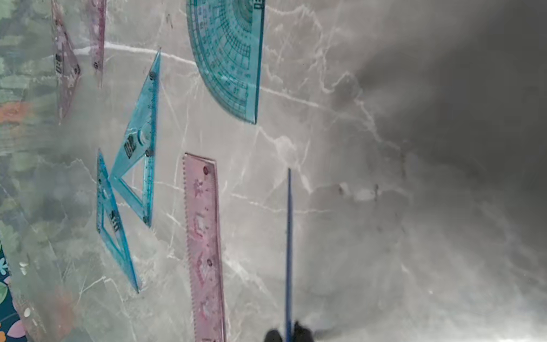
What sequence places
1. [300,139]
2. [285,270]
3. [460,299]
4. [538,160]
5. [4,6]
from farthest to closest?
[4,6], [285,270], [300,139], [460,299], [538,160]

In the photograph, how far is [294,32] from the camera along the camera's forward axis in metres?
0.139

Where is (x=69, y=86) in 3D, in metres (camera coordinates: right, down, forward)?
(-0.184, -0.073, 0.326)

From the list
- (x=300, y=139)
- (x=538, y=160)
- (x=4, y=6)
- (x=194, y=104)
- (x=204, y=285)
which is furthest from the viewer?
(x=4, y=6)

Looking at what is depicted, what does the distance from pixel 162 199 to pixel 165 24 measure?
0.338ft

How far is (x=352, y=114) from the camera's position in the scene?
12.9cm

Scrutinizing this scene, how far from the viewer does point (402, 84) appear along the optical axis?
0.114 m

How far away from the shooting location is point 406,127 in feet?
0.381

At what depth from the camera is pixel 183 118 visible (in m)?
0.205

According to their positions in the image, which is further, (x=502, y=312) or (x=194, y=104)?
(x=194, y=104)

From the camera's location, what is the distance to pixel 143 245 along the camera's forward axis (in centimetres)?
27.6

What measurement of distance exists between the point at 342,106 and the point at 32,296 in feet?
2.213

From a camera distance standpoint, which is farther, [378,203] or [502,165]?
[378,203]

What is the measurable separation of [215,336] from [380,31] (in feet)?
0.612

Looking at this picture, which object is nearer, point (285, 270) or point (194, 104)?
point (285, 270)

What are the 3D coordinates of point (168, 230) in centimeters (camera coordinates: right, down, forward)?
(-6.8, 3.6, 24.3)

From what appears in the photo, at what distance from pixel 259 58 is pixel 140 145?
130 millimetres

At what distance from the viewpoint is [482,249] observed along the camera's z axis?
0.353 feet

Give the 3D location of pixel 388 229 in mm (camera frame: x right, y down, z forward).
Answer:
(40, 18, 128)

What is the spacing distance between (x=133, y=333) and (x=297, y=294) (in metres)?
0.215

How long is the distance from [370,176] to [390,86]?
0.100 ft

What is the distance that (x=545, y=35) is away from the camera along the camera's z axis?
86 millimetres

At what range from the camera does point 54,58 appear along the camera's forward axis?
33.9 centimetres
